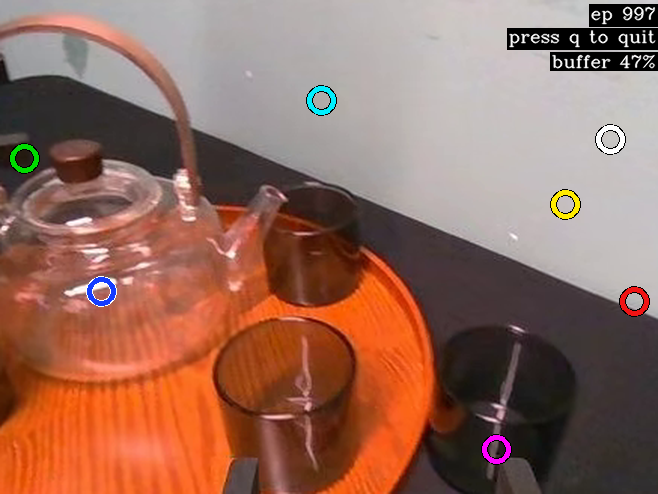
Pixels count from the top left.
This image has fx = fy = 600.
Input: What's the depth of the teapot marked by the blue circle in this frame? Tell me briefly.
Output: Somewhere near 31.6 cm.
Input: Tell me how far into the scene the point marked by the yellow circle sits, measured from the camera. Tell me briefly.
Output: 40.9 cm, roughly.
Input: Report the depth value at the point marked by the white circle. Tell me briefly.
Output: 37.0 cm.
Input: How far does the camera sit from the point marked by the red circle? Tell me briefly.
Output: Roughly 39.8 cm.
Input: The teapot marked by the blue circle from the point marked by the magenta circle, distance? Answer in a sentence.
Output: They're about 21.4 cm apart.
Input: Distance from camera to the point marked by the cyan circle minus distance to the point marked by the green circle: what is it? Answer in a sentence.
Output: It's 17.1 cm deeper.
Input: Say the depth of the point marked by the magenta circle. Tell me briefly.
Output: 25.3 cm from the camera.
